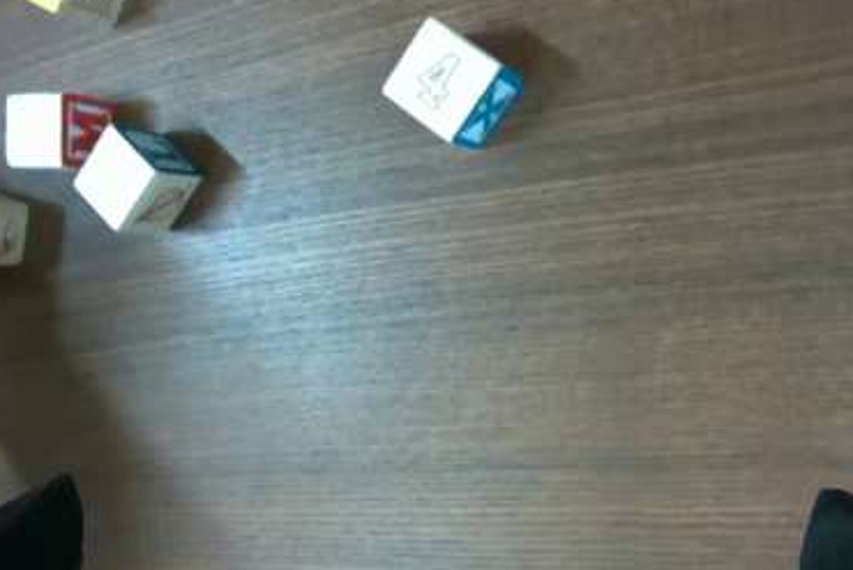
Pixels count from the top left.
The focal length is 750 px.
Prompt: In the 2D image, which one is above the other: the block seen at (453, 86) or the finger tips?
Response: the block seen at (453, 86)

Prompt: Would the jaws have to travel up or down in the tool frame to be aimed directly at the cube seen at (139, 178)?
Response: down

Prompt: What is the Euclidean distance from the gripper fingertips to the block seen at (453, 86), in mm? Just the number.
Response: 170

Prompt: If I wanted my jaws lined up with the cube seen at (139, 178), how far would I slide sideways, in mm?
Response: left by 117

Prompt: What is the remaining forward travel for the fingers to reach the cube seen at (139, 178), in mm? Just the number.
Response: 197

